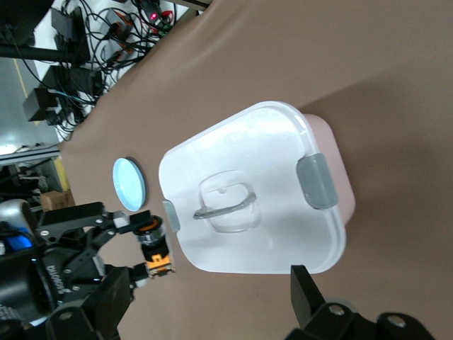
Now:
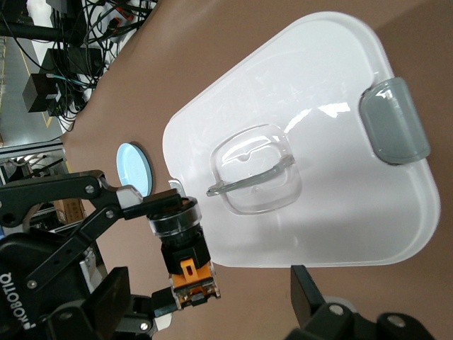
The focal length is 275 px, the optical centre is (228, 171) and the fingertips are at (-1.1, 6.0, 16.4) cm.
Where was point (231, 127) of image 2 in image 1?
[212, 168]
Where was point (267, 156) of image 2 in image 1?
[238, 192]
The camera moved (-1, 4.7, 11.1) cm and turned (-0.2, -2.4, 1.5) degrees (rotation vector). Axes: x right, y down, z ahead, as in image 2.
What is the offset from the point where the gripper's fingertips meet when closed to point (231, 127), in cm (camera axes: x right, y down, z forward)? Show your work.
In image 1: (212, 168)
Lens distortion: small
Without the rotation = (212, 168) rotated by (0.2, 2.4, -1.5) degrees = (223, 167)
Parallax in y = 167 - 127 = 40 px
Pixels from centre = 167 - 171 = -4 px
Depth = (focal length * move down - pixels from centre * move ahead) / parallax = (275 * 4.7 - (-4) * 11.1) / 40 = (1292.5 - (-44.4)) / 40 = 1336.9 / 40 = 33.4 cm
Right of the camera = (x - centre x) * depth / focal length = (231 - 228) * 33.4 / 275 = 0.4 cm
Down from the camera = (y - centre y) * depth / focal length = (127 - 171) * 33.4 / 275 = -5.3 cm
From the fingertips = (right, down, depth) - fingertips = (0.4, -5.3, 33.4) - (-1.1, 6.0, 16.4) = (1.5, -11.3, 17.0) cm
Between the fingers? no
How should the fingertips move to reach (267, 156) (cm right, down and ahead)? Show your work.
In image 1: (238, 192)
Lens distortion: small
Without the rotation = (238, 192) rotated by (0.2, 2.4, -1.5) degrees = (250, 191)
Parallax in y = 191 - 156 = 35 px
Pixels from centre = 191 - 171 = 20 px
Depth = (focal length * move down - pixels from centre * move ahead) / parallax = (275 * 4.7 - 20 * 11.1) / 35 = (1292.5 - 222) / 35 = 1070.5 / 35 = 30.6 cm
Right of the camera = (x - centre x) * depth / focal length = (267 - 228) * 30.6 / 275 = 4.3 cm
Down from the camera = (y - centre y) * depth / focal length = (156 - 171) * 30.6 / 275 = -1.7 cm
From the fingertips = (right, down, depth) - fingertips = (4.3, -1.7, 30.6) - (-1.1, 6.0, 16.4) = (5.4, -7.7, 14.2) cm
Between the fingers? no
